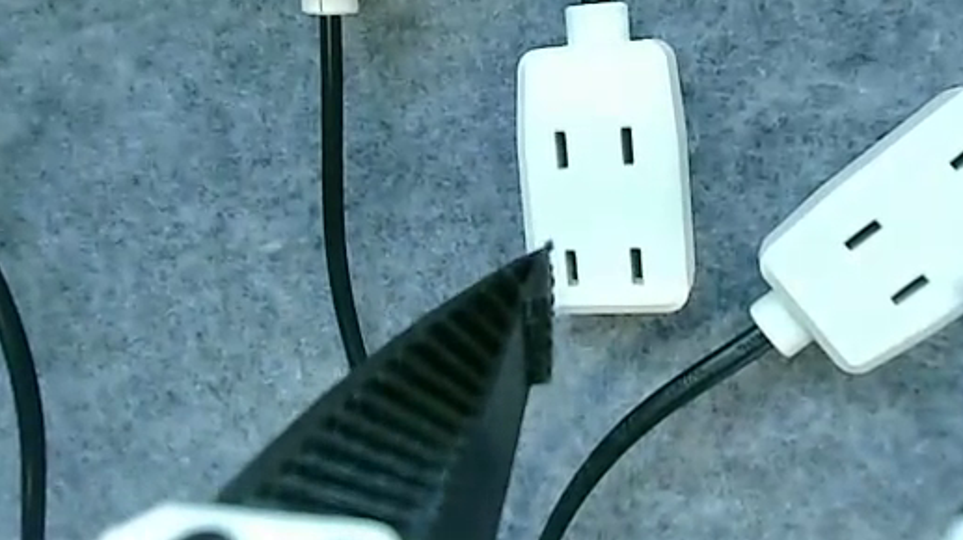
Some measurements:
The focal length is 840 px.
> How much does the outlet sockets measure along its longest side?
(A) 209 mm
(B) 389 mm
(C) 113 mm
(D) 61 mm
(D)
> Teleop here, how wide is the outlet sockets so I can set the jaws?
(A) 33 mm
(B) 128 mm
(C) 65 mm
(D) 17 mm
(A)
